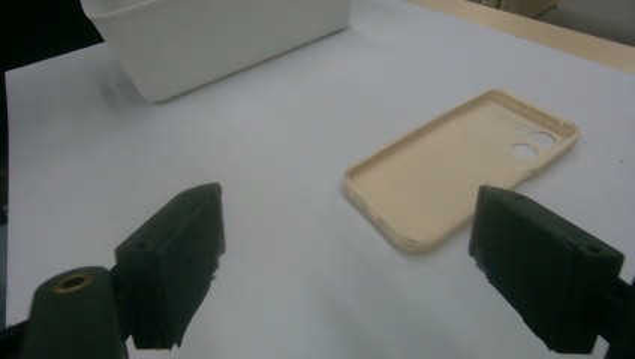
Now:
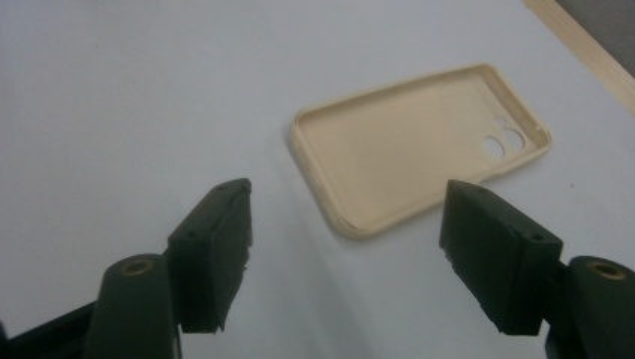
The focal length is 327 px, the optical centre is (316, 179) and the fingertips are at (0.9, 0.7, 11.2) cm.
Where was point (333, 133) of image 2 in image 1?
[379, 178]
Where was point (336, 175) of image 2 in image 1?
[389, 208]
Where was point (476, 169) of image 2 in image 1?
[513, 172]
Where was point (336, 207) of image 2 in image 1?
[395, 230]
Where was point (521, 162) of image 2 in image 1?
[554, 154]
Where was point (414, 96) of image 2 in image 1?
[437, 132]
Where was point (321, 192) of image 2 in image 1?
[380, 223]
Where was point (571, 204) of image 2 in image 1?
[628, 177]
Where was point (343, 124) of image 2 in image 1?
[385, 169]
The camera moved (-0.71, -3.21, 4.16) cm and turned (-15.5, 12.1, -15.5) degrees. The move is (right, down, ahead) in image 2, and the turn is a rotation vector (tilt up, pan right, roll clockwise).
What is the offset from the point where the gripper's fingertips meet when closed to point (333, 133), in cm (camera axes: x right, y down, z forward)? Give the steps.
Match in image 1: (379, 178)
Lens distortion: small
With the camera's turn undone = (379, 178) rotated by (15.5, -12.1, 15.5) degrees = (321, 97)
Shift in y = 97 - 133 = -36 px
Pixels from centre = 97 - 179 = -82 px
Depth = (focal length * move down - pixels from centre * move ahead) / shift = (327 * (-3.21) - (-82) * 4.16) / (-36) = (-1049.67 - (-341.12)) / (-36) = -708.55 / (-36) = 19.7 cm
Right of the camera = (x - centre x) * depth / focal length = (333 - 316) * 19.7 / 327 = 1.0 cm
Down from the camera = (y - centre y) * depth / focal length = (133 - 179) * 19.7 / 327 = -2.8 cm
Offset = (right, down, depth) - fingertips = (1.0, -2.8, 19.7) - (0.9, 0.7, 11.2) = (0.1, -3.5, 8.5) cm
Would the fingertips close on that exact spot? no
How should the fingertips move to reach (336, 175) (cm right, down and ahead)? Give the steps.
Match in image 1: (389, 208)
Lens distortion: small
With the camera's turn undone = (389, 208) rotated by (15.5, -12.1, 15.5) degrees = (321, 129)
Shift in y = 129 - 175 = -46 px
Pixels from centre = 129 - 179 = -50 px
Depth = (focal length * move down - pixels from centre * move ahead) / shift = (327 * (-3.21) - (-50) * 4.16) / (-46) = (-1049.67 - (-208)) / (-46) = -841.67 / (-46) = 18.3 cm
Right of the camera = (x - centre x) * depth / focal length = (336 - 316) * 18.3 / 327 = 1.1 cm
Down from the camera = (y - centre y) * depth / focal length = (175 - 179) * 18.3 / 327 = -0.2 cm
Offset = (right, down, depth) - fingertips = (1.1, -0.2, 18.3) - (0.9, 0.7, 11.2) = (0.2, -0.9, 7.1) cm
Would the fingertips close on that exact spot? no
